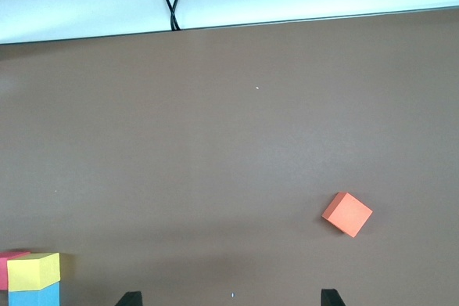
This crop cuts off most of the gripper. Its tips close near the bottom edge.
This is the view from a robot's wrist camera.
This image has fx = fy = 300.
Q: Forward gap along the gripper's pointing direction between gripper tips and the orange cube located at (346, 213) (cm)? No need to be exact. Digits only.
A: 39
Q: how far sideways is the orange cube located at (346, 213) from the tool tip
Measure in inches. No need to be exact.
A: right by 7
